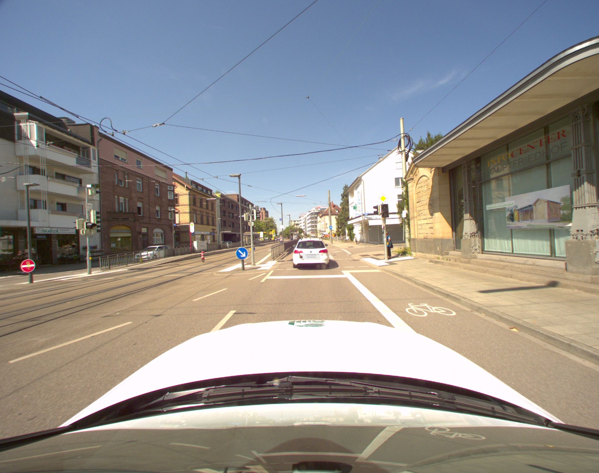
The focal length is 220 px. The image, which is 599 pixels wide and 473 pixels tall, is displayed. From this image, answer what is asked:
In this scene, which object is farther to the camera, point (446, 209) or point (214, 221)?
point (214, 221)

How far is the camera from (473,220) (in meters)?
8.89

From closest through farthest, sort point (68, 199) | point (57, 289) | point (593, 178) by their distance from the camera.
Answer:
point (593, 178) → point (57, 289) → point (68, 199)

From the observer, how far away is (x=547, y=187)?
5.58m

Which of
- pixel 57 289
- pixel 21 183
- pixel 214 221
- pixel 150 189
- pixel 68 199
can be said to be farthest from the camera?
pixel 214 221

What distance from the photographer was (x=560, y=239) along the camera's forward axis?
5.29 meters

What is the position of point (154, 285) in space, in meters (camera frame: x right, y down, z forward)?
(-5.69, 1.91, 8.58)

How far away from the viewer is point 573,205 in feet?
18.3

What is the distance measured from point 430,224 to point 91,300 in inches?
517

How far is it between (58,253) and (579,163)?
3394 cm

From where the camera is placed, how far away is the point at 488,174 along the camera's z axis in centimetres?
802

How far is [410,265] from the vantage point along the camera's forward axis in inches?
368

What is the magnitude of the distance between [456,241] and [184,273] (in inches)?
505

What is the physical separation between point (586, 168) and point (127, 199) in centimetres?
3864

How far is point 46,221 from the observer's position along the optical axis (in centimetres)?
1838

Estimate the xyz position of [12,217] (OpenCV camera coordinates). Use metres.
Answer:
(-22.96, -1.39, 17.68)

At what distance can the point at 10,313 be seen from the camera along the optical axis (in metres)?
5.67

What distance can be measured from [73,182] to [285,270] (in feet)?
78.1

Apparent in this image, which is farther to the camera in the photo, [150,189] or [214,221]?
[214,221]

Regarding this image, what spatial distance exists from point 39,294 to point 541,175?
1646cm

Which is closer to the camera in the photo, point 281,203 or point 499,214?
point 499,214

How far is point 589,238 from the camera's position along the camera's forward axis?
572 cm

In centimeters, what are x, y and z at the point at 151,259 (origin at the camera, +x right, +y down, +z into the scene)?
(-1454, 229, 2139)
